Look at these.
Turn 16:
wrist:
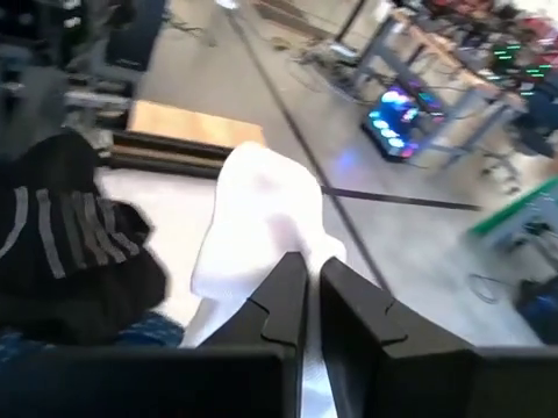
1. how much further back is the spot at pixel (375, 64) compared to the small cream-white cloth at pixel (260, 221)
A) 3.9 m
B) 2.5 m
A
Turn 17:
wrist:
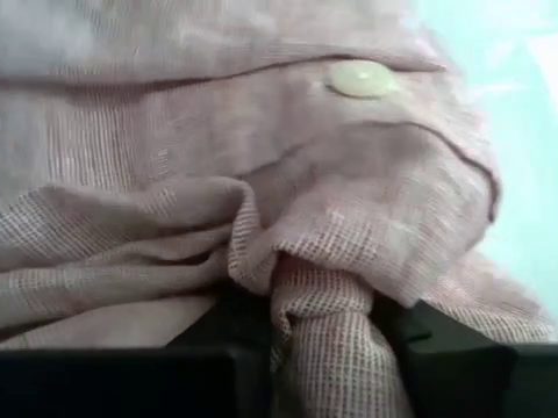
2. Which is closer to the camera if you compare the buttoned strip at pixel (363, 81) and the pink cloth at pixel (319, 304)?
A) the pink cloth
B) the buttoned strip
A
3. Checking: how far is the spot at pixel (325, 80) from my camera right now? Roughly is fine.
0.1 m
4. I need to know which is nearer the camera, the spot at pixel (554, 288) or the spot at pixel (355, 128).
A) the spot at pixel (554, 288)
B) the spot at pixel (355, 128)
B
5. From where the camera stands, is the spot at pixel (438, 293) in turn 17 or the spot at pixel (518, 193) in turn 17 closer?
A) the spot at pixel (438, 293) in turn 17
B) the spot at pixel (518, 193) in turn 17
A
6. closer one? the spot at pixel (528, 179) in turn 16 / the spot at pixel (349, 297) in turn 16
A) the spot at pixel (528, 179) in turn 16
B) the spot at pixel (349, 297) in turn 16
B
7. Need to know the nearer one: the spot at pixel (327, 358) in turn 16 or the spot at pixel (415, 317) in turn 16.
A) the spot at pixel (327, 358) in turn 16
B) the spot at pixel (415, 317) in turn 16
B
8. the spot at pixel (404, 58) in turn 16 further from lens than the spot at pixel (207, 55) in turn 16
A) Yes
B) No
A
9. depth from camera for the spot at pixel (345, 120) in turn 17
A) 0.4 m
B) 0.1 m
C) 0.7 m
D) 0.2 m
B
